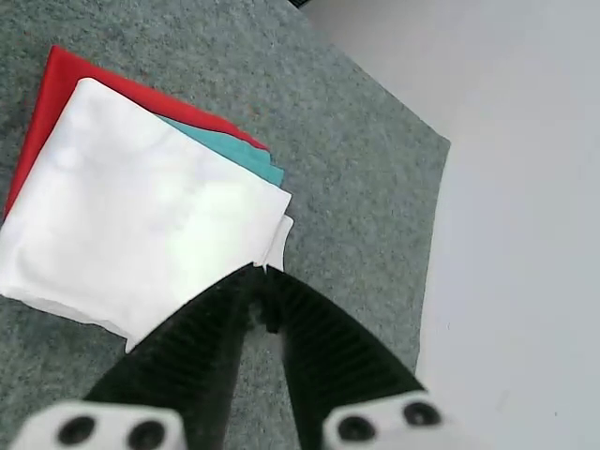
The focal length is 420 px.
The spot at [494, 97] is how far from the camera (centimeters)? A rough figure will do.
59 cm
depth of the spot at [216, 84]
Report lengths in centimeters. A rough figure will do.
38 cm
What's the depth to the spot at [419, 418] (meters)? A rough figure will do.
0.08 m
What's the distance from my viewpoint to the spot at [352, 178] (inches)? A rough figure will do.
19 in
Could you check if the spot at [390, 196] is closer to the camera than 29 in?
yep
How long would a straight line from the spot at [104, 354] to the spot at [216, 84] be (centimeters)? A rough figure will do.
24 cm
